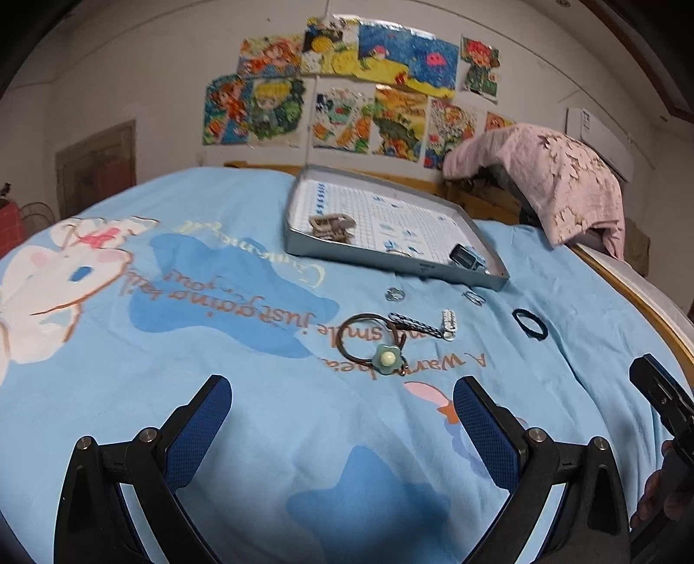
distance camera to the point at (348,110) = 98.4 centimetres
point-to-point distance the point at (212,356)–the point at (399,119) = 127.4 centimetres
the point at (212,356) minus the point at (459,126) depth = -86.1 centimetres
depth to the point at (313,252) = 31.5 centimetres
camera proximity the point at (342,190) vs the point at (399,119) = the point at (342,190)
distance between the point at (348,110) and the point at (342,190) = 83.1 centimetres
